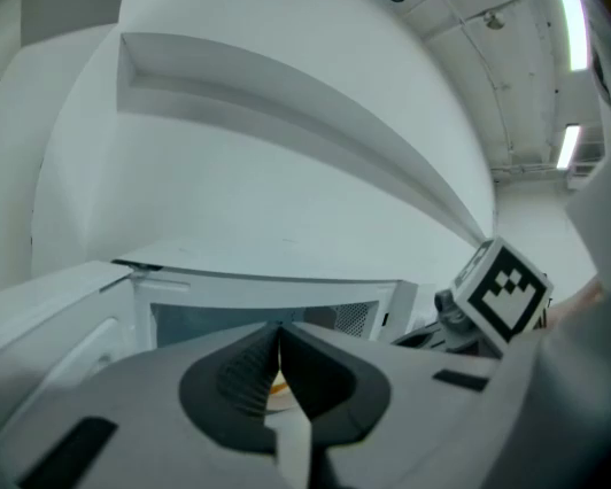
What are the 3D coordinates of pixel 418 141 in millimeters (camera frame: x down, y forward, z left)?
(-426, 615, -492)

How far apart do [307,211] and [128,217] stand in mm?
520

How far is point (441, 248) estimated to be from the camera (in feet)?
3.990

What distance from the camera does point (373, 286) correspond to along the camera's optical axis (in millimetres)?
233

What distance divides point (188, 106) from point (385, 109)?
2.068 ft

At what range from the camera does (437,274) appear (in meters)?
1.221

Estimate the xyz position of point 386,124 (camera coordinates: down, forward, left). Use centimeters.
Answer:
(-40.3, 50.1, -28.7)

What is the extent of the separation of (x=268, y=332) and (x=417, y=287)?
0.246 meters

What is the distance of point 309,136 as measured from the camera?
537 millimetres

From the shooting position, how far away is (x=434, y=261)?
3.807ft

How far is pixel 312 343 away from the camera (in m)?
0.080

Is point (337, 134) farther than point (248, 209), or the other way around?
point (337, 134)

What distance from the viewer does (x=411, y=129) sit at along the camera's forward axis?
58.3cm

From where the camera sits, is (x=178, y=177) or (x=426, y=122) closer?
(x=178, y=177)

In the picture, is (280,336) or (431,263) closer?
(280,336)

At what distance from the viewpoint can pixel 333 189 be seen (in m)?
0.608

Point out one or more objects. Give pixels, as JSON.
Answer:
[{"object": "food", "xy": [277, 386]}]

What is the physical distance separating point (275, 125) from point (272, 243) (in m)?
0.377
